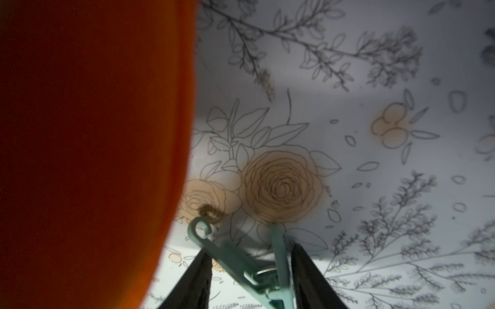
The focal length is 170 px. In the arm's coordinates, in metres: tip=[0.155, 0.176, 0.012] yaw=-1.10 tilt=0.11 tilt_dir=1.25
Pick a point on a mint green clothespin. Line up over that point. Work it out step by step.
Mint green clothespin: at (241, 262)
Going straight down, the gripper lands at: (251, 248)
Offset right in the picture ~ -0.005 m
Offset up in the picture ~ -0.008 m
Picture right, in the arm's axes = (cos(yaw), sin(yaw)) = (cos(-1.10), sin(-1.10)) = (0.454, -0.891)
Picture up, in the arm's axes = (-sin(yaw), cos(yaw)) = (0.891, 0.454)
Move = offset right * picture right + offset up * picture up = -0.005 * (0.454, -0.891) + (-0.008) * (0.891, 0.454) = (-0.009, 0.001) m
Goal = tip + move = (0.155, 0.176) + (-0.009, 0.001) = (0.146, 0.177) m
Distance to move = sqrt((-0.009)**2 + 0.001**2) = 0.009 m
Already lined up (within 0.02 m)? 0.009 < 0.02, so yes
